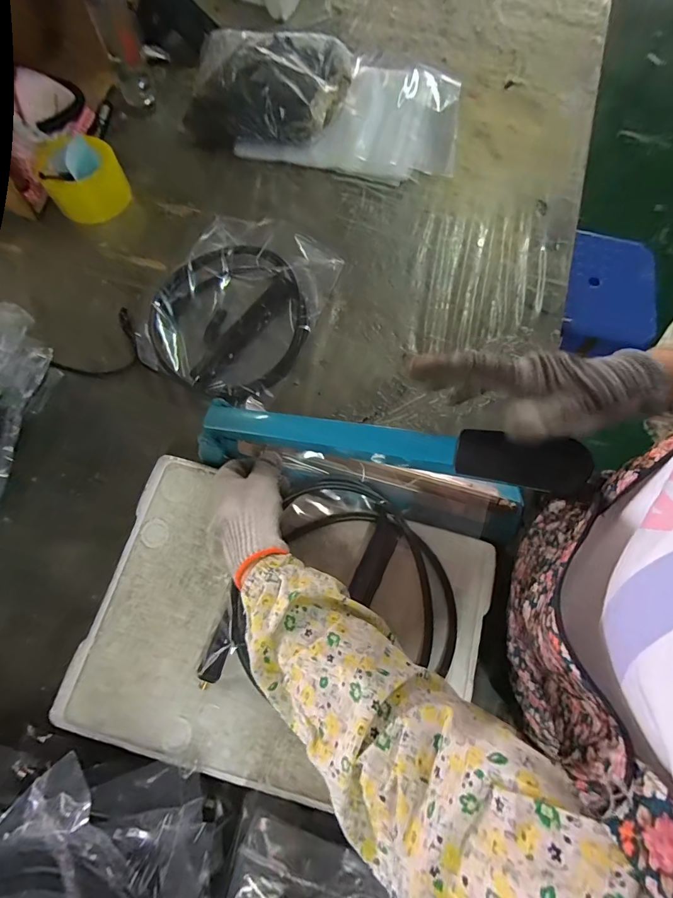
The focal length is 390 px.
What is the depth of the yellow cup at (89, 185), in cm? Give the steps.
Endpoints: (63, 137), (106, 223)
Real span ≈ 15.5 cm
Apparent span = √((106 − 63)² + (223 − 137)²) = 96 px
Depth = focal length × real span ÷ apparent span = 390 × 15.5 ÷ 96 = 63.0 cm
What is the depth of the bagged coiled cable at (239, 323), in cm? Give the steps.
Endpoints: (282, 223), (193, 390)
Real span ≈ 28.0 cm
Apparent span = √((282 − 193)² + (390 − 223)²) = 189 px
Depth = focal length × real span ÷ apparent span = 390 × 28.0 ÷ 189 = 57.8 cm
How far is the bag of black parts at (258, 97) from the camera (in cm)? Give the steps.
Endpoints: (193, 87), (348, 87)
Real span ≈ 27.1 cm
Apparent span = 348 − 193 = 155 px
Depth = focal length × real span ÷ apparent span = 390 × 27.1 ÷ 155 = 68.2 cm
